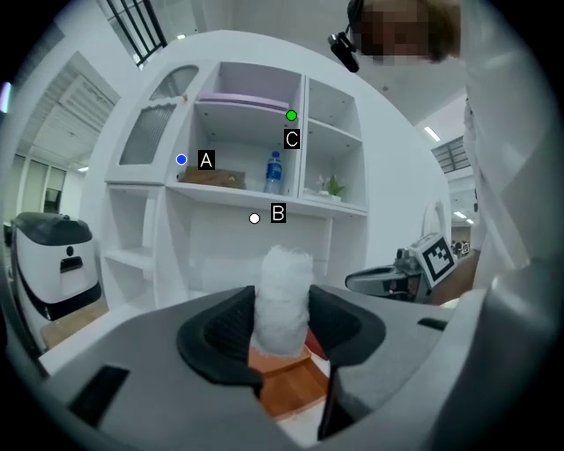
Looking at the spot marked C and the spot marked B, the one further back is the spot marked B.
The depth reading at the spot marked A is 373 mm.
